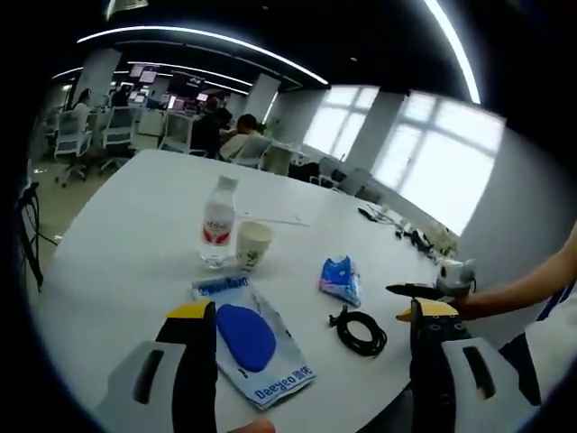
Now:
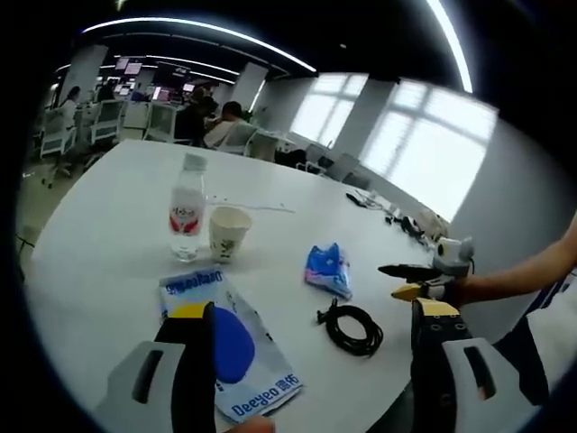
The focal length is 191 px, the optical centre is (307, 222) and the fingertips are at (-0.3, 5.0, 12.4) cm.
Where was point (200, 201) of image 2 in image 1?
[231, 216]
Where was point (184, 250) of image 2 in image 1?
[213, 258]
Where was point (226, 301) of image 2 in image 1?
[252, 303]
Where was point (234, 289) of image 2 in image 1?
[259, 293]
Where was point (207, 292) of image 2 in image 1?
[235, 295]
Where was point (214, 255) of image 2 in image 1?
[239, 264]
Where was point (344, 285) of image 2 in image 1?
[354, 294]
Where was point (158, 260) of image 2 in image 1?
[187, 265]
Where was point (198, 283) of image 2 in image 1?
[227, 287]
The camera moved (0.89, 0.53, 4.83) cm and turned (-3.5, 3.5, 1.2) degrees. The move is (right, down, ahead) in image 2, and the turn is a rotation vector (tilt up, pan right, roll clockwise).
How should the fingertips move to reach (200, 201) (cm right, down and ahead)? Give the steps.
In image 1: (231, 216)
Lens distortion: too large to triangulate
Depth ≈ 23.4 cm
Right of the camera ≈ -14.8 cm
Down from the camera ≈ -2.9 cm
Offset = (right, down, depth) - fingertips = (-14.8, -2.9, 23.4) - (-0.3, 5.0, 12.4) = (-14.5, -7.9, 11.0) cm
Between the fingers? no
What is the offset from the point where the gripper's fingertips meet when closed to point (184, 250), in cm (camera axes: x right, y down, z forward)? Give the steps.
In image 1: (213, 258)
Lens distortion: too large to triangulate
Depth ≈ 25.4 cm
Right of the camera ≈ -19.4 cm
Down from the camera ≈ 4.3 cm
Offset = (right, down, depth) - fingertips = (-19.4, 4.3, 25.4) - (-0.3, 5.0, 12.4) = (-19.1, -0.7, 13.0) cm
Between the fingers? no
